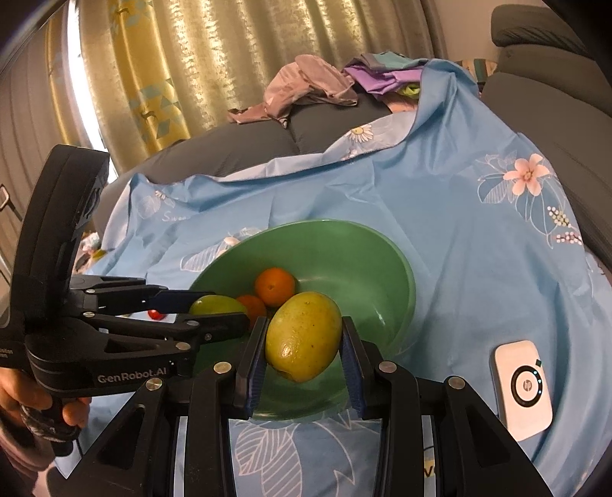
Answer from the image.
Q1. Before the grasp: does the yellow fruit seen at x=305, y=330 fit within a 1 cm grip aperture?
A1. Nope.

Q2. I'm trying to figure out if the green fruit seen at x=209, y=304 or the blue cloth seen at x=500, y=273 is closer to the camera. Which? Answer in a sentence.
A2. Comparing the green fruit seen at x=209, y=304 and the blue cloth seen at x=500, y=273, the smaller distance from the camera belongs to the green fruit.

Q3. Tell me: the green bowl or the yellow fruit seen at x=305, y=330, which is nearer the camera? Answer in a sentence.
A3. Between the green bowl and the yellow fruit seen at x=305, y=330, the one that comes first in depth is the yellow fruit.

